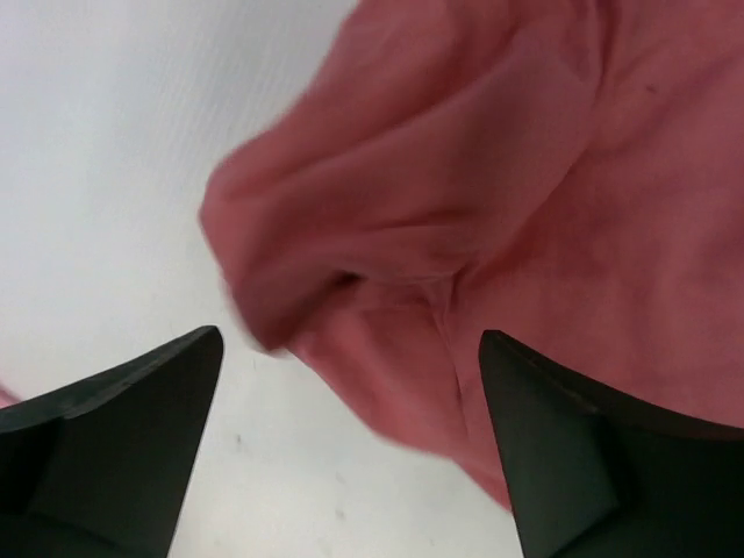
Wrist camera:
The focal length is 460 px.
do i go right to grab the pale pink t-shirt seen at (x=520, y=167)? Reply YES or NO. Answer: YES
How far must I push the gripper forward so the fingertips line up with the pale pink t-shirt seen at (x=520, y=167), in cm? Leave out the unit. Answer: 8.1
